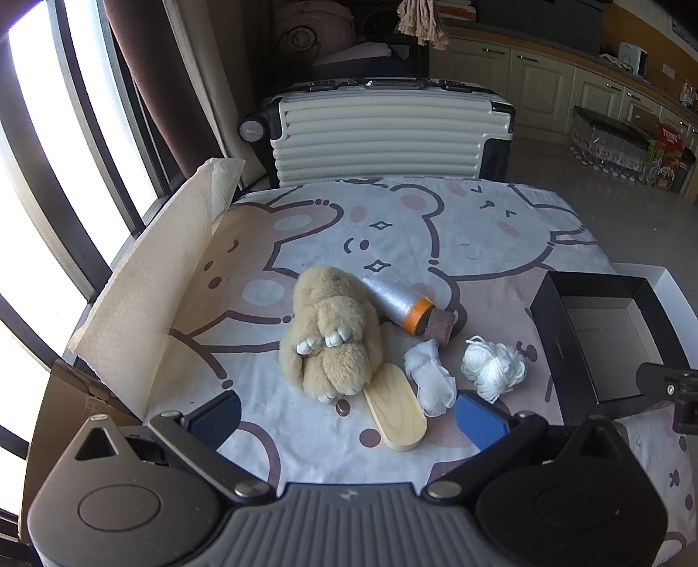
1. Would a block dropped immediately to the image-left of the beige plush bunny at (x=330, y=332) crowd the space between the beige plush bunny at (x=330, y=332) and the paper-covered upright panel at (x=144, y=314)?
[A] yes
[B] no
[A]
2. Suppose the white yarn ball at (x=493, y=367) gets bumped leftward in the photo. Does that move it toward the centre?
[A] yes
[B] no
[A]
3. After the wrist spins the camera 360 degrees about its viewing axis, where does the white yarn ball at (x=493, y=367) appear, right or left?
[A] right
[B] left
[A]
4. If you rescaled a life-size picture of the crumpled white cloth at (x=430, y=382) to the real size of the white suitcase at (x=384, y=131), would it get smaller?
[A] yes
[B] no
[B]
